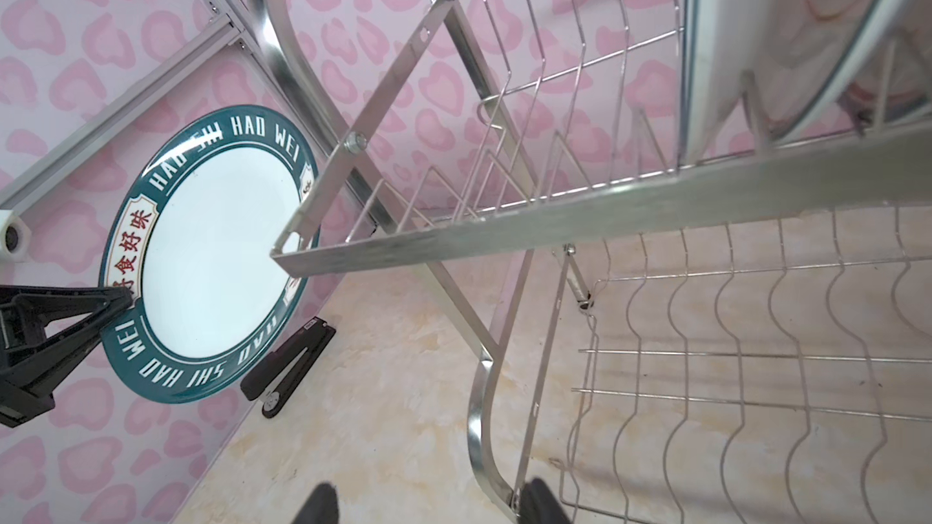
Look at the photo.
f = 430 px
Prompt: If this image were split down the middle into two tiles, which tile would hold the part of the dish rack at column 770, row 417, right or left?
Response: Right.

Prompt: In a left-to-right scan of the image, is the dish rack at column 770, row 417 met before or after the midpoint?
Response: After.

